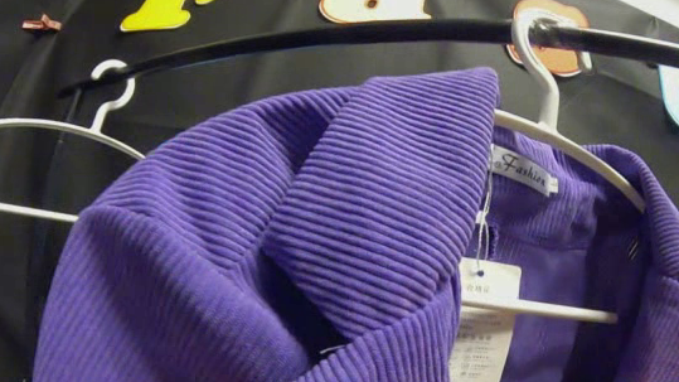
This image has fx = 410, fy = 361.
Check: point [384, 376] nearer than 6cm to camera?
Answer:
No.
Please report how much more distance separates the camera from point [211, 3] than from point [344, 305]. Round it.
Answer:
Approx. 71cm.
Find the depth of point [407, 8]. Round it.
Answer:
Approx. 80cm.
Range to point [508, 29]? Round it.
Answer:
Approx. 20cm.
Range to point [488, 368]? Round it.
Answer:
Approx. 18cm.
What's the straight distance from point [488, 368] over to point [384, 376]? Round it.
Answer:
Approx. 10cm.
